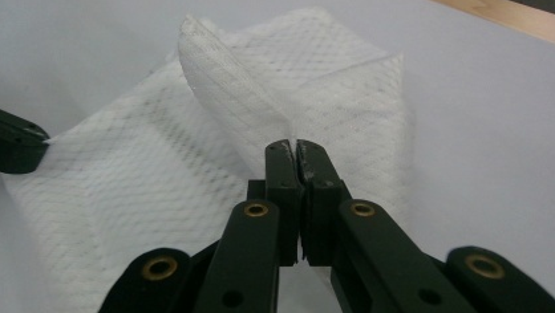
Depth reading at the surface at (477,110)?
Answer: roughly 0.178 metres
Depth reading at the surface at (335,118)?
Answer: roughly 0.176 metres
Depth reading at the surface at (525,255)?
Answer: roughly 0.136 metres
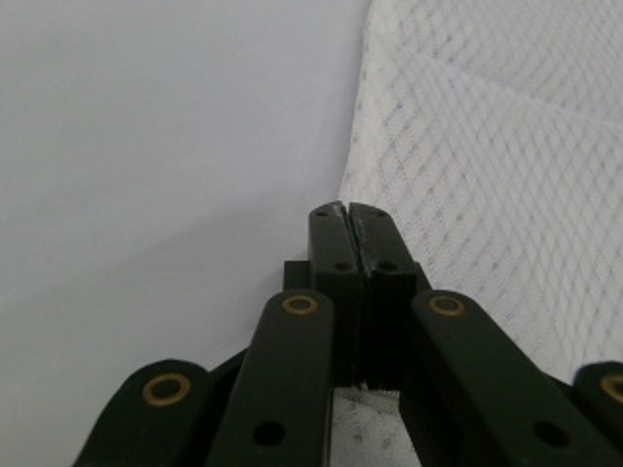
Depth reading at the surface at (526,341)?
Answer: roughly 0.123 metres
Depth reading at the surface at (256,322)?
Answer: roughly 0.114 metres
Depth reading at the surface at (141,207)?
Answer: roughly 0.115 metres
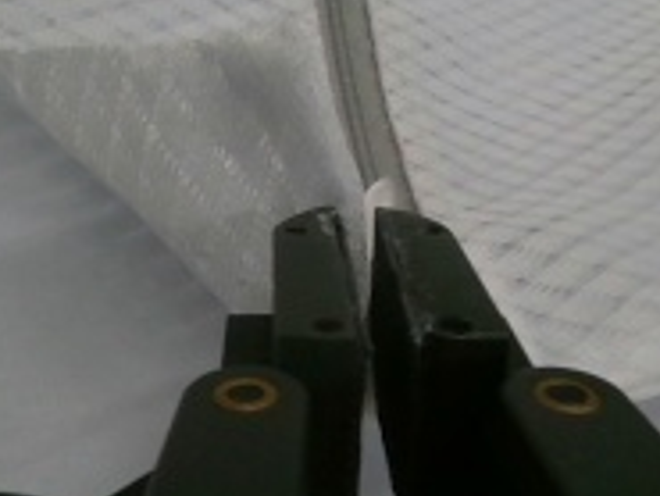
Depth reading at the surface at (119,190)?
Answer: roughly 0.121 metres
Depth reading at the surface at (76,94)?
Answer: roughly 0.125 metres
Depth reading at the surface at (219,119)?
Answer: roughly 0.126 metres
